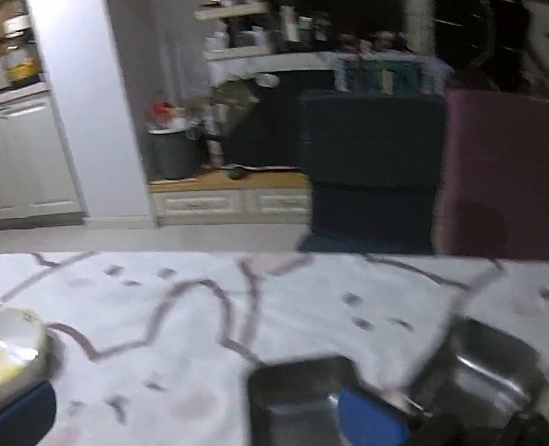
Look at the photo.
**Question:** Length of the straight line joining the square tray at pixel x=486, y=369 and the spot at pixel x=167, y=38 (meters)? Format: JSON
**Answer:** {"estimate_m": 2.368}

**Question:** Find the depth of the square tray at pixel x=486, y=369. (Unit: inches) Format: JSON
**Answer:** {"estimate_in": 15.7}

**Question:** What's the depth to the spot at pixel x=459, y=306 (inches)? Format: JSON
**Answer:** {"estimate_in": 19.6}

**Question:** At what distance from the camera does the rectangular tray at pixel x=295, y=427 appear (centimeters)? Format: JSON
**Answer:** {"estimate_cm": 36.6}

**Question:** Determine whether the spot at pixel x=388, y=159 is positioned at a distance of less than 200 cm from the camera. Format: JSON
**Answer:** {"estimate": true}

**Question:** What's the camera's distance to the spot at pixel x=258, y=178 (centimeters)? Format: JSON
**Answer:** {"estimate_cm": 219.6}

